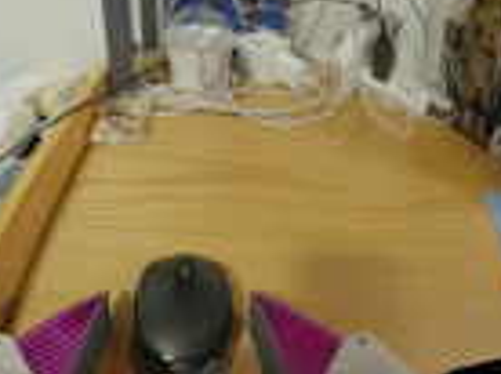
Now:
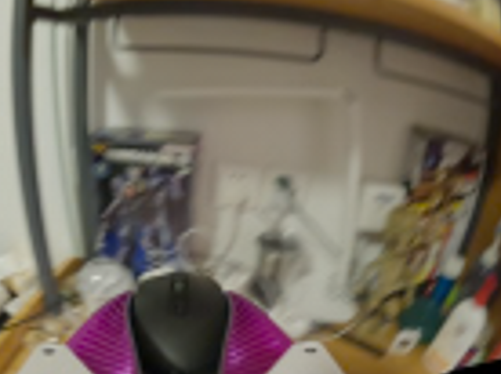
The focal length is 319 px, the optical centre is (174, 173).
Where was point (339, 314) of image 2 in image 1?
[440, 101]
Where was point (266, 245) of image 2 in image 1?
[371, 10]
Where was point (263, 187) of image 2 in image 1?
out of view
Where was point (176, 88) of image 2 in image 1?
out of view
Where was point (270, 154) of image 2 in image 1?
out of view
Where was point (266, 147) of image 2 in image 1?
out of view
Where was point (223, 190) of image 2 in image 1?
out of view
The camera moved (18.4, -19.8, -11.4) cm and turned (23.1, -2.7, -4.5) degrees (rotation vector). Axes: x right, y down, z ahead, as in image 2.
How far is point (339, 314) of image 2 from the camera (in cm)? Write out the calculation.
Match in image 1: (440, 101)
Lens distortion: too large to triangulate
Estimated depth ≈ 50.5 cm
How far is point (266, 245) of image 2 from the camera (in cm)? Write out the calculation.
Match in image 1: (371, 10)
Lens distortion: too large to triangulate
Estimated depth ≈ 55.3 cm
